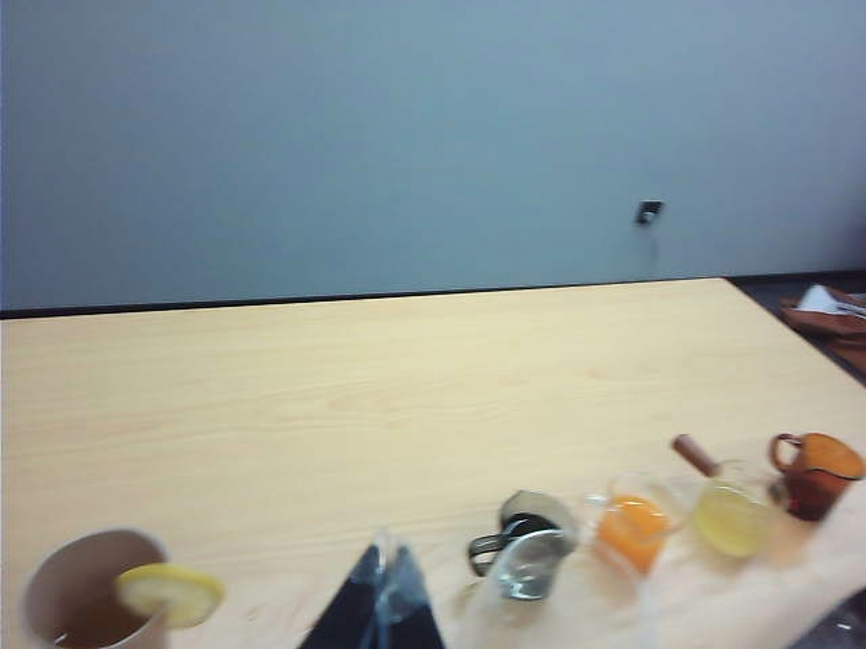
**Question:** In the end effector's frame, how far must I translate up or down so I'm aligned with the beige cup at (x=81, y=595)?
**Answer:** 9.2 inches down

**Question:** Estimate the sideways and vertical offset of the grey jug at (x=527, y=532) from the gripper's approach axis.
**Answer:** 2.7 inches right and 10.7 inches down

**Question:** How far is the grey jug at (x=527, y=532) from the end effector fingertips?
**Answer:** Roughly 15.0 inches

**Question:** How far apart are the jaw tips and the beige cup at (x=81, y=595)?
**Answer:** Roughly 14.0 inches

